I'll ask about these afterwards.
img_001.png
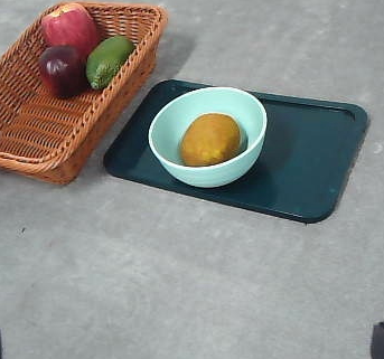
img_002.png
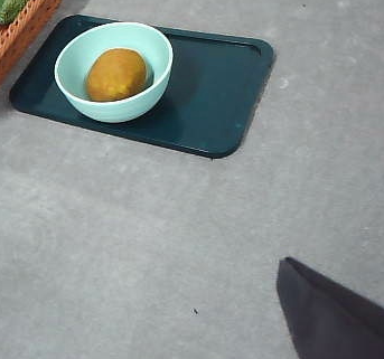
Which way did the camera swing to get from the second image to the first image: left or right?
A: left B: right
A
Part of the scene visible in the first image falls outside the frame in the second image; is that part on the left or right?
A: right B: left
B
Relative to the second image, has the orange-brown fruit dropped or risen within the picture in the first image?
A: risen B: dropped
B
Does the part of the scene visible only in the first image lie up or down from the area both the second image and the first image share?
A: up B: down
A
